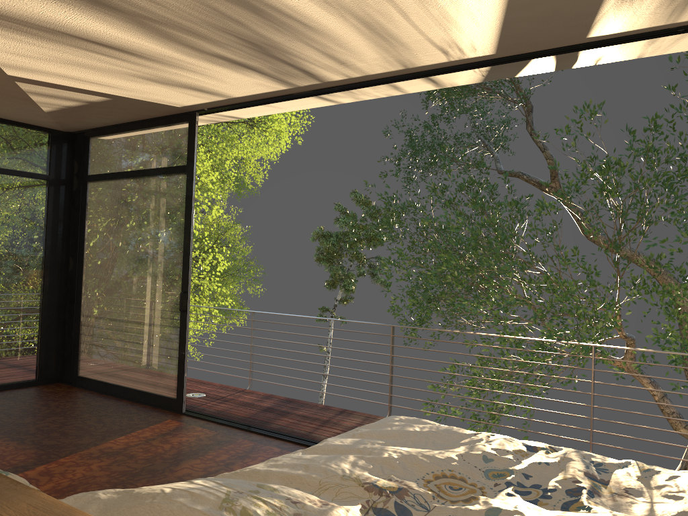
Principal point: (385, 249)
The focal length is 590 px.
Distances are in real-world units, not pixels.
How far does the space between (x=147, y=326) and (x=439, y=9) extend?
12.8ft

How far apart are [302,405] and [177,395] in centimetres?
106

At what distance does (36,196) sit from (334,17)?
14.7 feet

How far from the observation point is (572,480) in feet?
6.17

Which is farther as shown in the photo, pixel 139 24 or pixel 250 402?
pixel 250 402

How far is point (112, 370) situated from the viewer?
5401mm

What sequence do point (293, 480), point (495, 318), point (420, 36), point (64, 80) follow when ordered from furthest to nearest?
point (495, 318) > point (64, 80) > point (420, 36) > point (293, 480)

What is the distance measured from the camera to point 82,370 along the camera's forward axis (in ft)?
18.6

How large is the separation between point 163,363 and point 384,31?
3.53m

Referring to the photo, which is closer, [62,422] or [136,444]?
[136,444]

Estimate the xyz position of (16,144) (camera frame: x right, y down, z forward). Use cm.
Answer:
(-343, -98, 552)

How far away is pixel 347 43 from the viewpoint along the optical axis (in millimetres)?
2928

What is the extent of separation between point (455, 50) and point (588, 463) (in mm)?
2167

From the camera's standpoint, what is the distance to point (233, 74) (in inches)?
139

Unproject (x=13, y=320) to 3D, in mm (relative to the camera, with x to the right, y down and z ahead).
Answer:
(-3459, 666, 5514)

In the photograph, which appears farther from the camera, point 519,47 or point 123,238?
point 123,238

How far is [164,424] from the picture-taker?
4519 mm

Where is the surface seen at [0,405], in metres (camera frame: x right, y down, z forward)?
(-3.19, 1.29, 4.91)

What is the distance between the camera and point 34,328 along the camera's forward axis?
18.6ft

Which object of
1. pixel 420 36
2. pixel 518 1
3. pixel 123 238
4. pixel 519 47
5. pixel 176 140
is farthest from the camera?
pixel 123 238

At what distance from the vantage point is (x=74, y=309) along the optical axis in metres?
5.84

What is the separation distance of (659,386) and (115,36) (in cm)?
946

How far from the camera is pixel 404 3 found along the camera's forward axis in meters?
2.34
